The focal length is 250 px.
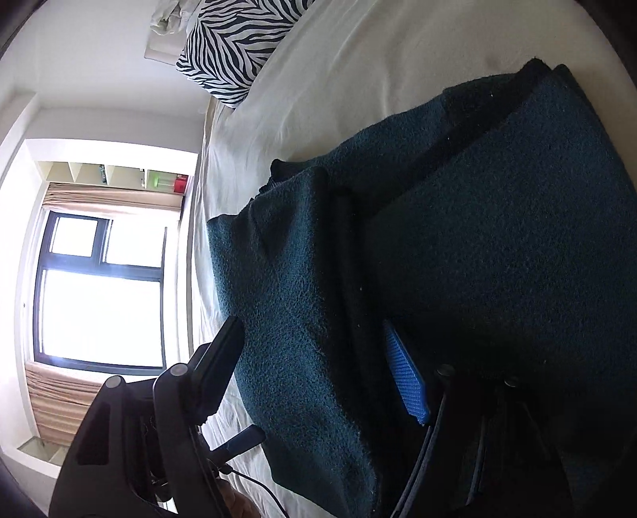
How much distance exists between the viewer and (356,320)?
123mm

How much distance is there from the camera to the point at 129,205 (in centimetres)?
188.3

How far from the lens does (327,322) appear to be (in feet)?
0.409

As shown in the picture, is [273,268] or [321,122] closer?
[273,268]

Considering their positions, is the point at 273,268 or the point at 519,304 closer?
the point at 519,304

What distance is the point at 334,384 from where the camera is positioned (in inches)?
4.54

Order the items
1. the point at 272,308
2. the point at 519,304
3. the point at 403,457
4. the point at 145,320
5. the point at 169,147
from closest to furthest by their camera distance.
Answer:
1. the point at 519,304
2. the point at 403,457
3. the point at 272,308
4. the point at 169,147
5. the point at 145,320

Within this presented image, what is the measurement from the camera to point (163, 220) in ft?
7.029

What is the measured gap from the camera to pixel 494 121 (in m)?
0.075

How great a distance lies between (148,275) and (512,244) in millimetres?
2637

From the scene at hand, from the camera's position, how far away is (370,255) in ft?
0.441

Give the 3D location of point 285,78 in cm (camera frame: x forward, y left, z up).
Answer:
(29.1, 3.8, 25.9)

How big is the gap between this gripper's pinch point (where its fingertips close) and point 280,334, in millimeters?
31

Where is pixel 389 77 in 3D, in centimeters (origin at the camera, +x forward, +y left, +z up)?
(13.8, -5.6, 12.9)

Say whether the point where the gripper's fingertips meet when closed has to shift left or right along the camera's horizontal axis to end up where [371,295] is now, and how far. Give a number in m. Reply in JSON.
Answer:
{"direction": "right", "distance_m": 0.031}

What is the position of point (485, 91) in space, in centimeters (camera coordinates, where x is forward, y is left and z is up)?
(7.3, -8.1, 7.7)

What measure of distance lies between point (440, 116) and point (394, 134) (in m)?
0.032

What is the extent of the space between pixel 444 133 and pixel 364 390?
135 millimetres

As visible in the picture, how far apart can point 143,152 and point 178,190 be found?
0.659m

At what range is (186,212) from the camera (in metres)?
1.731

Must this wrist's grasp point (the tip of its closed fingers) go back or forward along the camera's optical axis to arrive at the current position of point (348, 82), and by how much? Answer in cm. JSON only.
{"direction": "forward", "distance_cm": 4.6}

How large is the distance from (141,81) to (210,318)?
6.439 feet

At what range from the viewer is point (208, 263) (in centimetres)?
51.7

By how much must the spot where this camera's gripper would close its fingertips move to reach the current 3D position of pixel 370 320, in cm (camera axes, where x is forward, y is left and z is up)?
(-0.7, -2.9, 0.3)

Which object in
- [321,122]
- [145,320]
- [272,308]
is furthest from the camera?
[145,320]

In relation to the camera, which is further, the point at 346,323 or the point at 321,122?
the point at 321,122

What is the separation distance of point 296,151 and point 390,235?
0.155 meters
